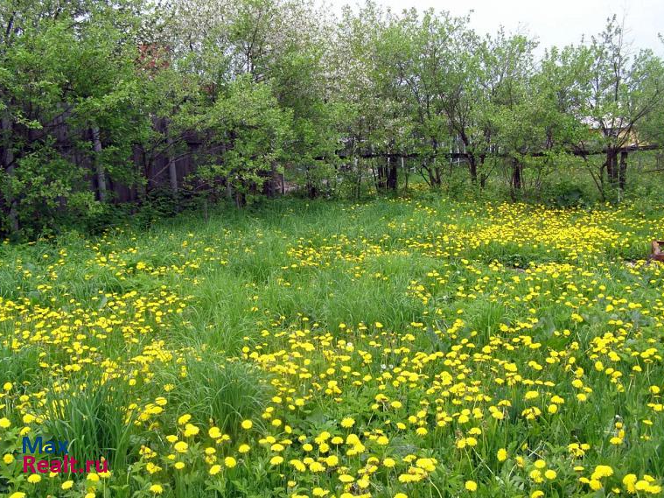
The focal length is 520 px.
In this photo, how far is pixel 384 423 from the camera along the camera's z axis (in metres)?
2.77

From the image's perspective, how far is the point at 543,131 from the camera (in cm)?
1035

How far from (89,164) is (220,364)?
6.54m

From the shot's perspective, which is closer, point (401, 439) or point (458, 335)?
point (401, 439)

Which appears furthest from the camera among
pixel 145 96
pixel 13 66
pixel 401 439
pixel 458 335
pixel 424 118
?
pixel 424 118

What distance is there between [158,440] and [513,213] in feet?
26.9

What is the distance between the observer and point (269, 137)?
30.3ft

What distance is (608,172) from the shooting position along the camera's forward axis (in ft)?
35.0

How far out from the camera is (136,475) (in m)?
2.31

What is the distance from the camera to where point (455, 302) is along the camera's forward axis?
4.69m

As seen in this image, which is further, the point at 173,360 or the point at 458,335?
the point at 458,335

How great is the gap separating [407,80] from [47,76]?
7.64 m

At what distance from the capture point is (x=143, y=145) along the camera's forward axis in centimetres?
869

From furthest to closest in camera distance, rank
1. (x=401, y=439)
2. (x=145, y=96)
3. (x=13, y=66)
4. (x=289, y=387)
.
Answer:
(x=145, y=96), (x=13, y=66), (x=289, y=387), (x=401, y=439)

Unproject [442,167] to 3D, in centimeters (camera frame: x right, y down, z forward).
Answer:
(254, -187, 1196)

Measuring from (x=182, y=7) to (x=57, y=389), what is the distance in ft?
29.5

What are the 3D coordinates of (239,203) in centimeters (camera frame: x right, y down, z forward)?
(-181, -89, 1019)

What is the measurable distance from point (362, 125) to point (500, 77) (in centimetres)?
320

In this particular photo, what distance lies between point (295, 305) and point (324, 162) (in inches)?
256

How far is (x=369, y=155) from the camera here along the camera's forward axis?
11.9m

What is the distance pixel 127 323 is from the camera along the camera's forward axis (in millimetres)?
4317

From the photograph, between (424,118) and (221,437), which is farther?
(424,118)

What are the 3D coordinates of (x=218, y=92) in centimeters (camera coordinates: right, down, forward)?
(-198, -273, 909)
